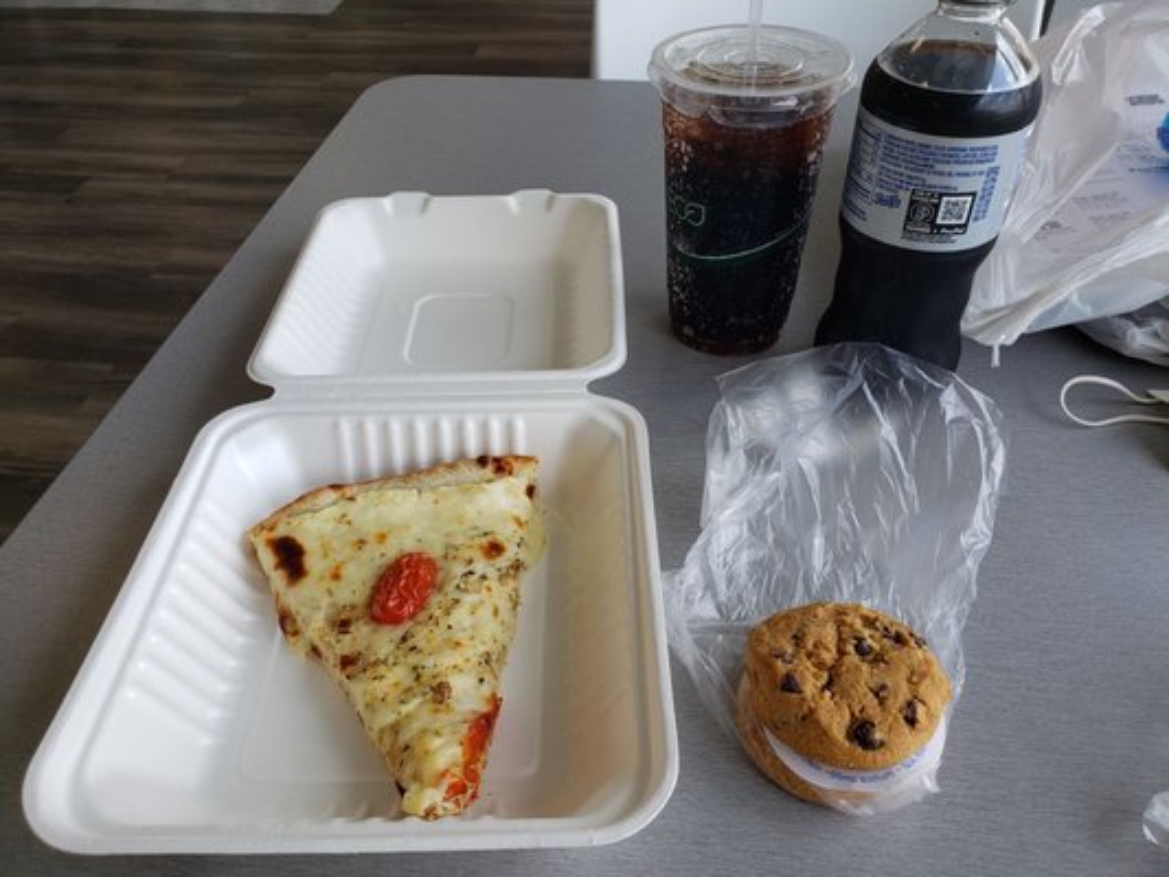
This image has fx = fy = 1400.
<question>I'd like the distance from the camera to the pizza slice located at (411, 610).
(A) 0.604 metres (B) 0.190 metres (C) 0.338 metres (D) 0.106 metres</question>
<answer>A</answer>
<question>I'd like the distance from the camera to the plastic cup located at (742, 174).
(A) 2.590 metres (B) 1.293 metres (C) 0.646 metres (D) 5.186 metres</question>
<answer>C</answer>
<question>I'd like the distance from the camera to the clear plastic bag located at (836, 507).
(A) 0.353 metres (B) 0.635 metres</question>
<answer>B</answer>
